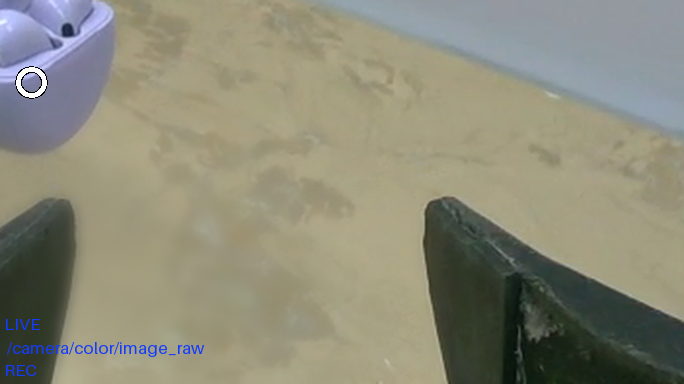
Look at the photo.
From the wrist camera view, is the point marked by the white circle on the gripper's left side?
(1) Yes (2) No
(1)
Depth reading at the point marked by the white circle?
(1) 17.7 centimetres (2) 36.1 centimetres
(1)
